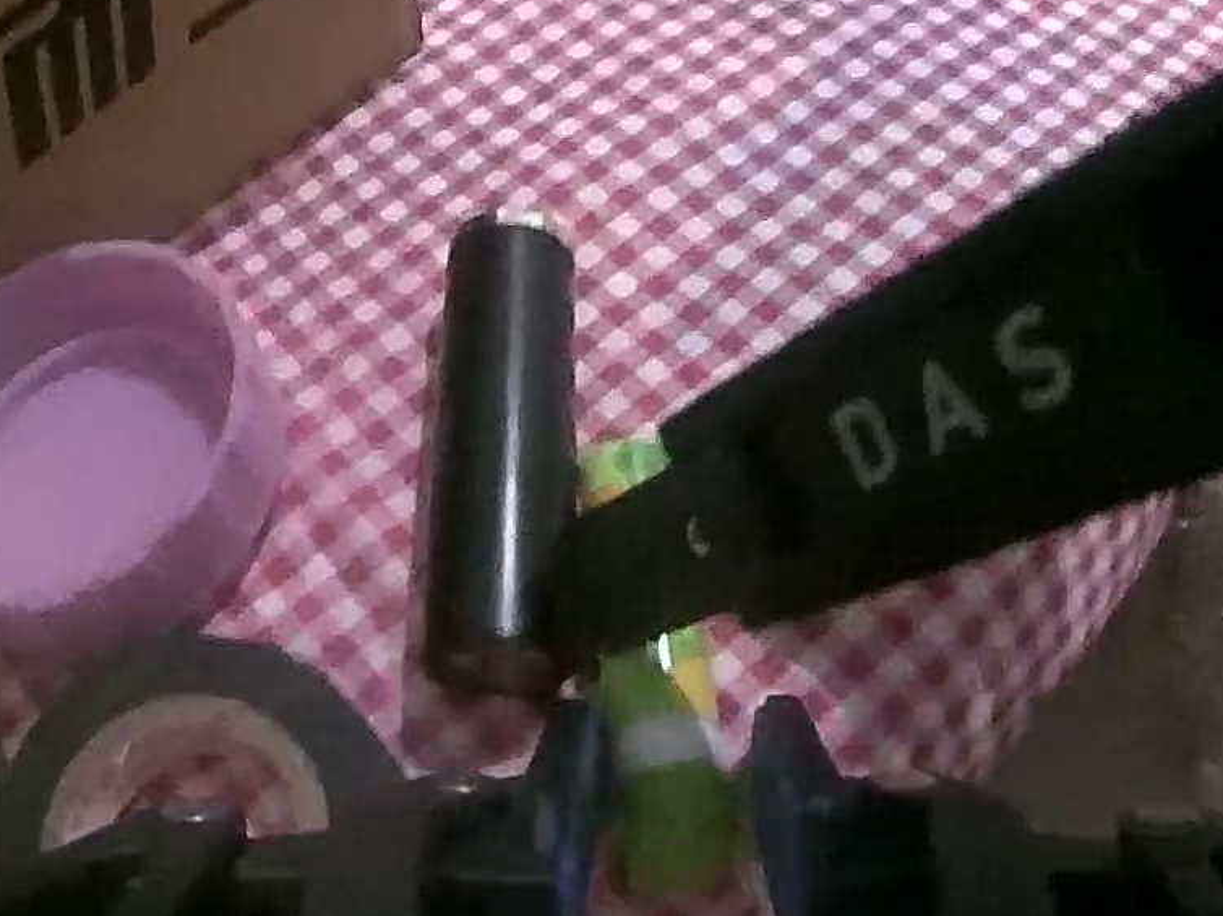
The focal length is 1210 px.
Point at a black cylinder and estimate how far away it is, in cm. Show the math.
Location: (497, 461)
Edges: (426, 450), (575, 459)
Span in pixels = √((575 − 426)² + (459 − 450)²) = 149 px
Real span ≈ 2.2 cm
Depth = focal length × real span ÷ span in pixels = 1210 × 2.2 ÷ 149 = 17.9 cm
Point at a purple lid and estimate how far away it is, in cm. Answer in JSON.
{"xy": [80, 453], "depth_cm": 20.1}
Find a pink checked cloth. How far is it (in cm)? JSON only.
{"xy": [826, 23], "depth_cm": 25.4}
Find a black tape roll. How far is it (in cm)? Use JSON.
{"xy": [171, 754], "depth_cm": 16.5}
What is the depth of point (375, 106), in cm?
24.8
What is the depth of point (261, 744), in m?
0.162
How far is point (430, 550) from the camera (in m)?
0.172
